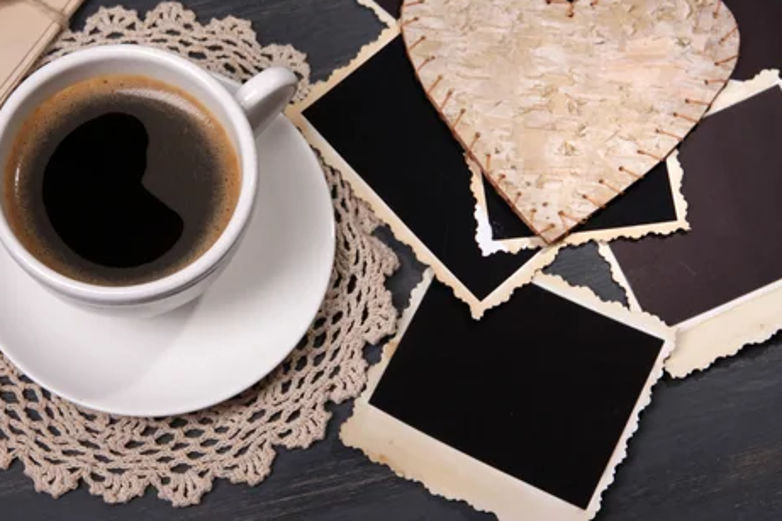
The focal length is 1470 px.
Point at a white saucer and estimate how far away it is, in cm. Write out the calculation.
Position in the image: (185, 333)
Endpoints: (2, 350), (331, 255)
Size in pixels = √((331 - 2)² + (350 - 255)²) = 342 px
Actual size ≈ 12.6 cm
Distance = focal length · actual size / size in pixels = 1470 · 12.6 / 342 = 54.2 cm
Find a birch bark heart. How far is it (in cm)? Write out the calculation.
Position in the image: (565, 75)
Endpoints: (406, 48), (714, 95)
Size in pixels = √((714 - 406)² + (95 - 48)²) = 312 px
Actual size ≈ 12.4 cm
Distance = focal length · actual size / size in pixels = 1470 · 12.4 / 312 = 58.4 cm
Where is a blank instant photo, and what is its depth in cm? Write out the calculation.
Position in the image: (426, 173)
Endpoints: (311, 92), (548, 262)
Size in pixels = √((548 - 311)² + (262 - 92)²) = 292 px
Actual size ≈ 11.6 cm
Distance = focal length · actual size / size in pixels = 1470 · 11.6 / 292 = 58.4 cm
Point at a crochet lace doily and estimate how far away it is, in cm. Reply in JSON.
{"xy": [72, 426], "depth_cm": 55.0}
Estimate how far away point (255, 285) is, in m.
0.55
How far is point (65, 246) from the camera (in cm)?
52.0
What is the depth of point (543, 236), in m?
0.57
